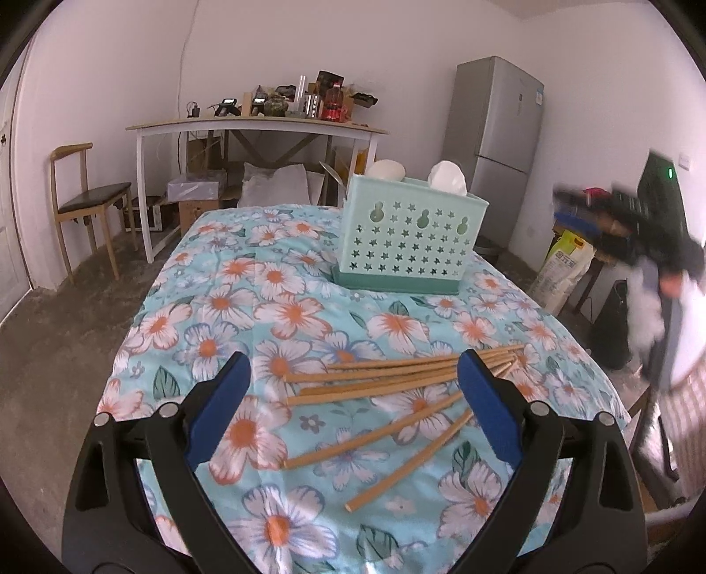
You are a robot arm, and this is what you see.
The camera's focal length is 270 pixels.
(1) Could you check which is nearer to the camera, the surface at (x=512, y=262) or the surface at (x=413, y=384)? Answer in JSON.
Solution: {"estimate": "surface at (x=413, y=384)"}
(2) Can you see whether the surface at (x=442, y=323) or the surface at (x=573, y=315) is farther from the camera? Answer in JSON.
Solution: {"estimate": "surface at (x=573, y=315)"}
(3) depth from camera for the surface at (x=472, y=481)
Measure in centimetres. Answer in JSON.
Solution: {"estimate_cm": 13.9}
